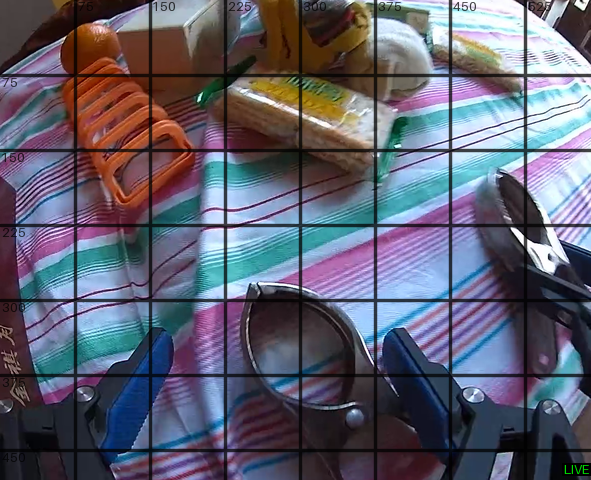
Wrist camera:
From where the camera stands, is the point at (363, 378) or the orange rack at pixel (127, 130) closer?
the point at (363, 378)
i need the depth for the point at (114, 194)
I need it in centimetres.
13.5 centimeters
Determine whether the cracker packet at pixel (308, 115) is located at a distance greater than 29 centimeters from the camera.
no
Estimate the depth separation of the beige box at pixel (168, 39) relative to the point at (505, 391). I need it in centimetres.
2.8 centimeters
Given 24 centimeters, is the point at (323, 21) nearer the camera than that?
yes
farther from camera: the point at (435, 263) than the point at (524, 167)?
no
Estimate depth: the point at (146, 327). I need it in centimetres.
12.2 centimeters
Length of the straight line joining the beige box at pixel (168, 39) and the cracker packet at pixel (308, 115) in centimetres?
9.5 centimeters
